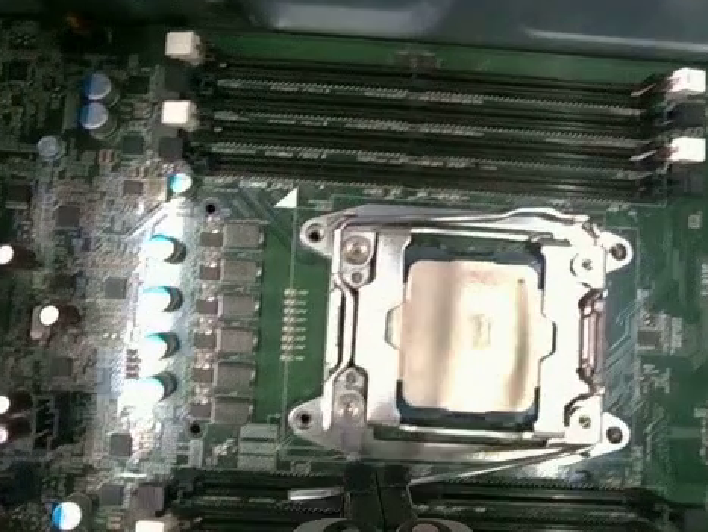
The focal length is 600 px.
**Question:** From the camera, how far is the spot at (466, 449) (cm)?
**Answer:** Roughly 17.9 centimeters

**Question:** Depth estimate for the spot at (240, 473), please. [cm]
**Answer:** Roughly 17.5 centimeters

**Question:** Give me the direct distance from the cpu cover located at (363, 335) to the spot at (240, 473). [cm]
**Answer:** Roughly 5.4 centimeters

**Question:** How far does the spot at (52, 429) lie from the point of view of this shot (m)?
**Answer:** Roughly 0.166 meters

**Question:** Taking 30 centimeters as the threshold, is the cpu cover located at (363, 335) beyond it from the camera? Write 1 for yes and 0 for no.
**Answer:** 0

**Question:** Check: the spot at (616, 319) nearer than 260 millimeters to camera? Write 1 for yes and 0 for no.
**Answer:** 1

